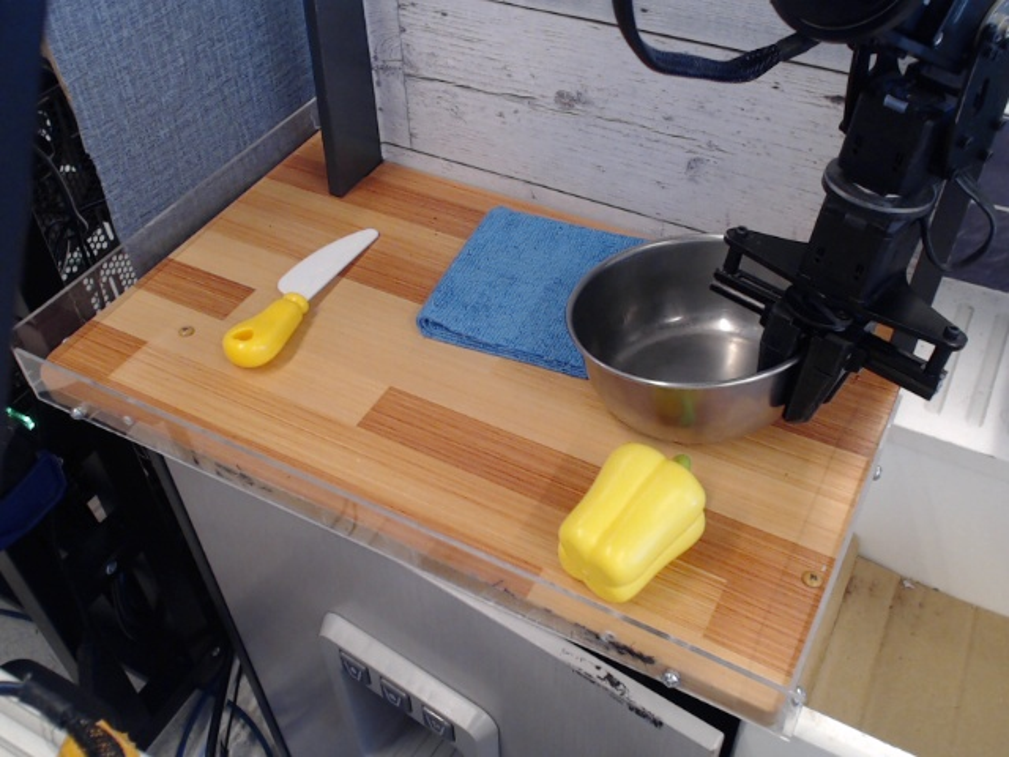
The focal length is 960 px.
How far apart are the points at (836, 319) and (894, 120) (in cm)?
9.2
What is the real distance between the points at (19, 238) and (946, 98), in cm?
30.9
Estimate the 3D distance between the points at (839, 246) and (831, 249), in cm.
0.4
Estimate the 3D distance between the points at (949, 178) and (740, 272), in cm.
9.8
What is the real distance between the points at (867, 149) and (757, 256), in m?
0.067
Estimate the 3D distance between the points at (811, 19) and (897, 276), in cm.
16.1
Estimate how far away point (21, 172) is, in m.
0.123
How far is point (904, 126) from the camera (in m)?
0.328
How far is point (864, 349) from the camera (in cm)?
38.3
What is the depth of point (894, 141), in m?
0.332
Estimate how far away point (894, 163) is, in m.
0.335
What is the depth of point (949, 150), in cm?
32.6
